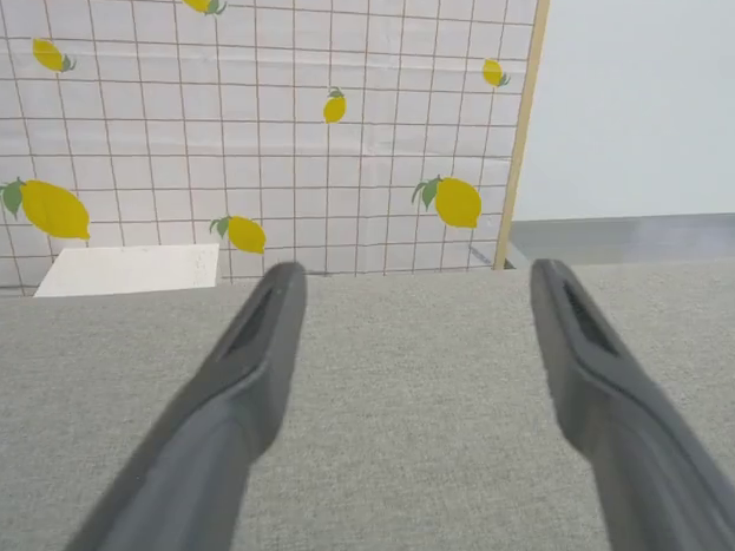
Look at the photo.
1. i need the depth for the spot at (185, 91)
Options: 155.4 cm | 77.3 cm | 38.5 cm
77.3 cm
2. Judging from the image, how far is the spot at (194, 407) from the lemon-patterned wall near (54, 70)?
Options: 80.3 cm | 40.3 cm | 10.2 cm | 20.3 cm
80.3 cm
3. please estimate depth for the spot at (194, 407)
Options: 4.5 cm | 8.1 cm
8.1 cm
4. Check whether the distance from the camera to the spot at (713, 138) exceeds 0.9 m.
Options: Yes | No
Yes
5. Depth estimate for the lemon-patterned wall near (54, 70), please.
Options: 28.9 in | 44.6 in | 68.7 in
28.9 in
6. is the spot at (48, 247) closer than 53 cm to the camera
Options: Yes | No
No
